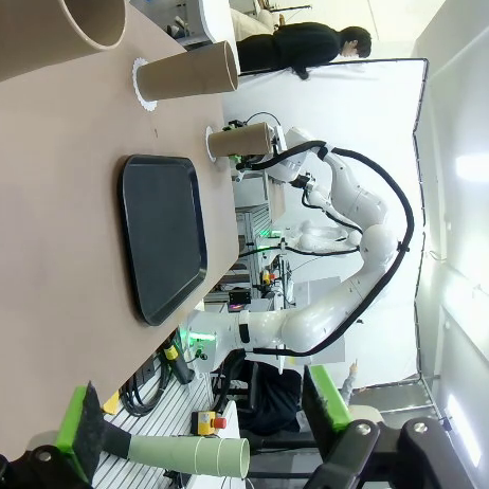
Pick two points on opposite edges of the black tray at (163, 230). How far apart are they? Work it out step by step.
Physical size ≈ 26.0 cm
Opposite edges: (154, 156), (173, 309)
Size in pixels = √((173 - 154)² + (309 - 156)²) = 154 px
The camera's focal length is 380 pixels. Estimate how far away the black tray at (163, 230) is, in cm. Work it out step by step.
Distance = focal length · physical size / size in pixels = 380 · 26.0 / 154 = 64.2 cm
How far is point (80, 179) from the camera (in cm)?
43.7
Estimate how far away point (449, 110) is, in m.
2.964
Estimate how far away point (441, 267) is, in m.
3.567
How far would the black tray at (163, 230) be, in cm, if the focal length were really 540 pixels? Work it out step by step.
Distance = focal length · physical size / size in pixels = 540 · 26.0 / 154 = 91.2 cm
